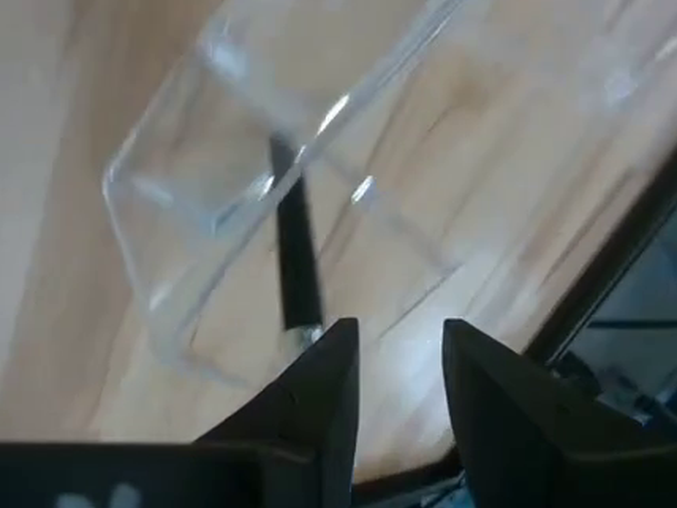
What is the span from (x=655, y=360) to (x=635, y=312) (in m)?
0.78

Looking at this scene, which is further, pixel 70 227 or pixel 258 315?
pixel 258 315

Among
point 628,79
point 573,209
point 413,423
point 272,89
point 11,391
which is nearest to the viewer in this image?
point 272,89

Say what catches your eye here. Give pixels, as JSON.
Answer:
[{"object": "dark brush", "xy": [293, 261]}]

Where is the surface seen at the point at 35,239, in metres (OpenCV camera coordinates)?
(-0.093, -0.004, 0.160)

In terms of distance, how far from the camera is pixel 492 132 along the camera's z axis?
0.23m

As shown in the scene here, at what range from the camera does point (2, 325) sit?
0.563 feet

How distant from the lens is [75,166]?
0.15m

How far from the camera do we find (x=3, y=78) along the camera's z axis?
131mm

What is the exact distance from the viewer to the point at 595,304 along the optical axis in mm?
381

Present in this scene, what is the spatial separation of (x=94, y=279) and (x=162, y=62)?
7.8 centimetres

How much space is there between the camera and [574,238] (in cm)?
33.4

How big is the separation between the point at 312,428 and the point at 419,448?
38.6 centimetres

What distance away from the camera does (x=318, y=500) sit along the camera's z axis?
57 millimetres

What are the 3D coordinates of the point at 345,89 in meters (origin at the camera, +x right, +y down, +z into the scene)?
(0.003, -0.058, 0.181)

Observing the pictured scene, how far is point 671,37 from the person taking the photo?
25.6cm

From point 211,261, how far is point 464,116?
12.1 centimetres

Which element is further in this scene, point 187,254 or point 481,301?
point 481,301
